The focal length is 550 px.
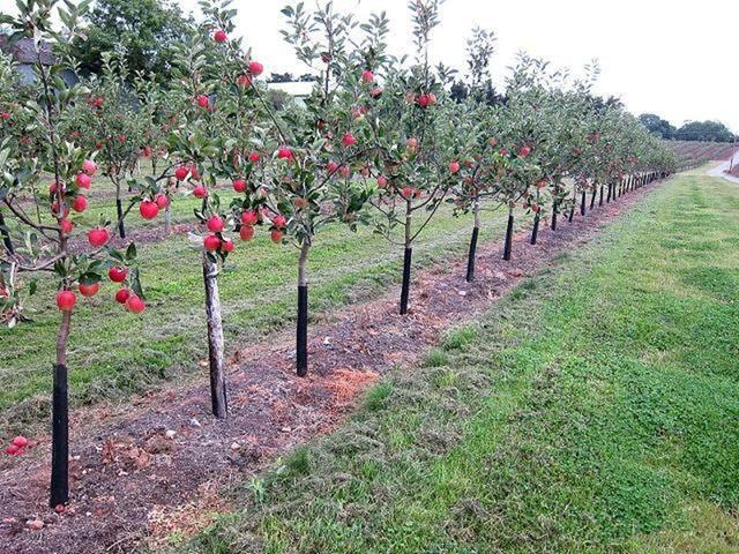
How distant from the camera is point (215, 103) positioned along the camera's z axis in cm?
523

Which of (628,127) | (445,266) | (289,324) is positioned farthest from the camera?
(628,127)

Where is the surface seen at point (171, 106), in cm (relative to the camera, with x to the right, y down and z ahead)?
(-474, -407, 1305)

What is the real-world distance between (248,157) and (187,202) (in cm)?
1502

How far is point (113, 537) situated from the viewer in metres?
3.76

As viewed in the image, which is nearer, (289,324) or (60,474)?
(60,474)

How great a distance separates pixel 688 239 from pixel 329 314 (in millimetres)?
12516

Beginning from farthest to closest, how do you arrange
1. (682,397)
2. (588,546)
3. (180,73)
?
(682,397) → (180,73) → (588,546)

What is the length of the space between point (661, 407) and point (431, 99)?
14.8 feet

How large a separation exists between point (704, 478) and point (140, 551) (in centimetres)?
444

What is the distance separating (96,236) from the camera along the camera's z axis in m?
3.28

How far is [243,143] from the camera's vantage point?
4992 mm

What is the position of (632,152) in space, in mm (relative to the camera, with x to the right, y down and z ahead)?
(12615, -5961, 26203)

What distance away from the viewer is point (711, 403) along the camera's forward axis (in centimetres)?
576

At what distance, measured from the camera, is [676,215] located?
72.9ft

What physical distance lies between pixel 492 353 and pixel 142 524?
14.6ft

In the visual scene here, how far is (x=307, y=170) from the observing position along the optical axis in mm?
5195

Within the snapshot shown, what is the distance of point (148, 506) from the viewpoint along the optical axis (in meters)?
4.10

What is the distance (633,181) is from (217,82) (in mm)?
40090

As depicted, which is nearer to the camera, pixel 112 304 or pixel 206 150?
pixel 206 150

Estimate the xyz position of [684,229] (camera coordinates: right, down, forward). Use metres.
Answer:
(10.45, -1.59, 18.12)

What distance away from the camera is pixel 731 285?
1051cm

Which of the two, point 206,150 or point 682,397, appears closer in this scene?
point 206,150
